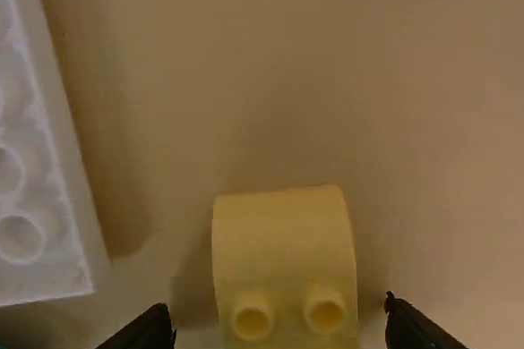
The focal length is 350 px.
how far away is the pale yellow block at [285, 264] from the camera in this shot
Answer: Roughly 0.077 m.
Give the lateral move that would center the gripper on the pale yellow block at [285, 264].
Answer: 0.001 m right.
